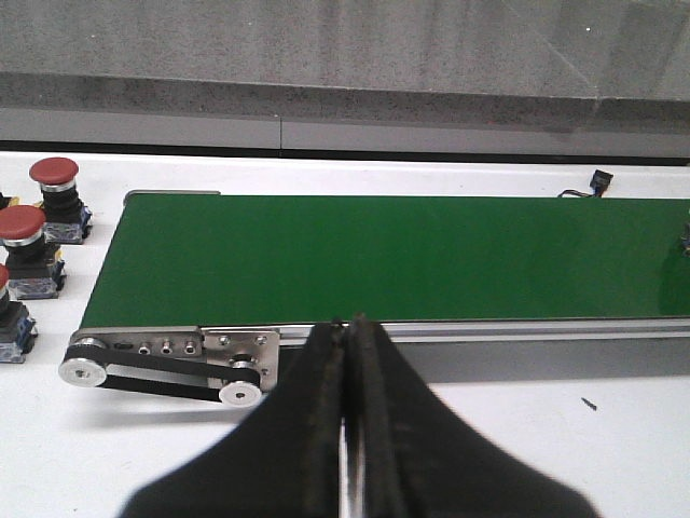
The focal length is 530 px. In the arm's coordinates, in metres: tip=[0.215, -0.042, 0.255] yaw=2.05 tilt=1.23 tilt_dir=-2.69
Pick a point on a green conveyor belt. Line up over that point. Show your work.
Green conveyor belt: pixel (195, 259)
Going straight down, the gripper lands: below the image
Offset right in the image ≈ -0.093 m
Offset up in the image ≈ 0.230 m
Image right, in the arm's axes = (cos(yaw), sin(yaw)) = (cos(2.05), sin(2.05)) = (-0.461, 0.887)
Image up, in the arm's axes = (-sin(yaw), cos(yaw)) = (-0.887, -0.461)
Move = offset right × image right + offset up × image up = -0.093 × (-0.461, 0.887) + 0.230 × (-0.887, -0.461) = (-0.161, -0.189) m
Goal = tip + move = (0.215, -0.042) + (-0.161, -0.189) = (0.054, -0.231) m
Length of the move = √((-0.161)² + (-0.189)²) = 0.248 m
Already lined up (within 0.02 m)? 0.248 ≥ 0.02, so no
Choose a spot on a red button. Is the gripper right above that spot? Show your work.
Red button: pixel (51, 172)
Going straight down, the gripper lands: below the image
Offset right in the image ≈ -0.234 m
Offset up in the image ≈ 0.322 m
Image right, in the arm's axes = (cos(yaw), sin(yaw)) = (cos(2.05), sin(2.05)) = (-0.461, 0.887)
Image up, in the arm's axes = (-sin(yaw), cos(yaw)) = (-0.887, -0.461)
Move = offset right × image right + offset up × image up = -0.234 × (-0.461, 0.887) + 0.322 × (-0.887, -0.461) = (-0.178, -0.356) m
Goal = tip + move = (0.215, -0.042) + (-0.178, -0.356) = (0.037, -0.398) m
Length of the move = √((-0.178)² + (-0.356)²) = 0.398 m
Lined up (within 0.02 m)? 0.398 ≥ 0.02, so no
